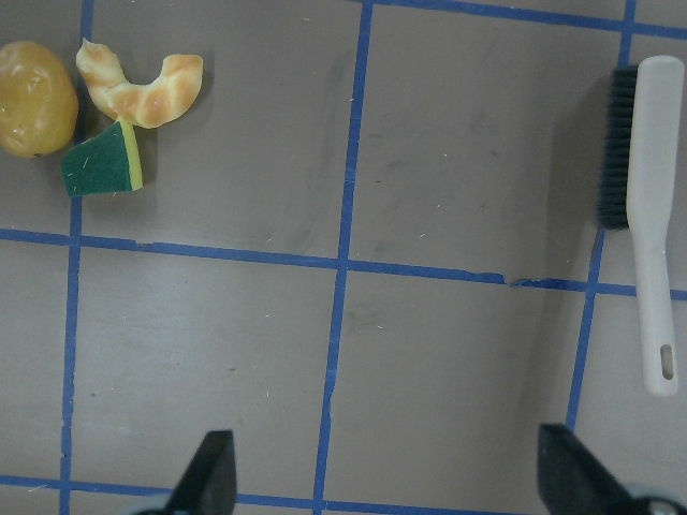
An arrow drawn on the photo from the brush handle seen at (661,72) to the sponge seen at (103,165) points which way horizontally, left or right? -> left
Turning the image 90 degrees clockwise, in which half would the brush handle seen at (661,72) land, top or bottom? -> bottom
Going by the picture, should the sponge seen at (103,165) be shifted right or left to make it more off-centre? -> left
